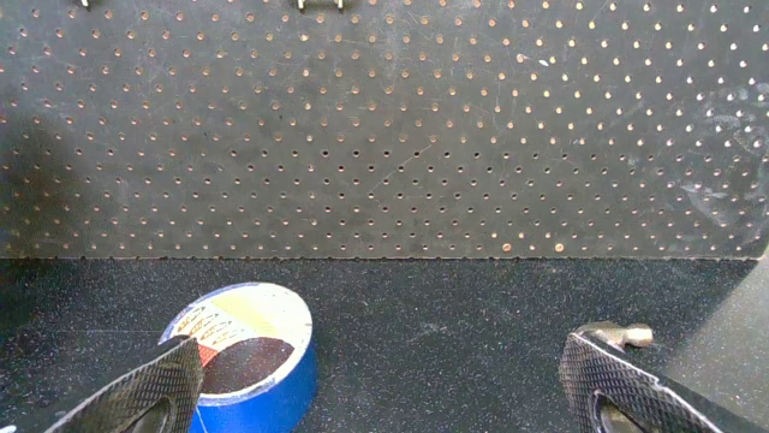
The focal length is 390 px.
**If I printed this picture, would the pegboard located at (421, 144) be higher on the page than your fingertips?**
yes

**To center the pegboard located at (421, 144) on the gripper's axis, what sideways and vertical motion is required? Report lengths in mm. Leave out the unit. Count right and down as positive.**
[27, 26]

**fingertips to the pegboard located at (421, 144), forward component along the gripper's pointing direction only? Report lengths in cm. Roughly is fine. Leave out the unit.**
25

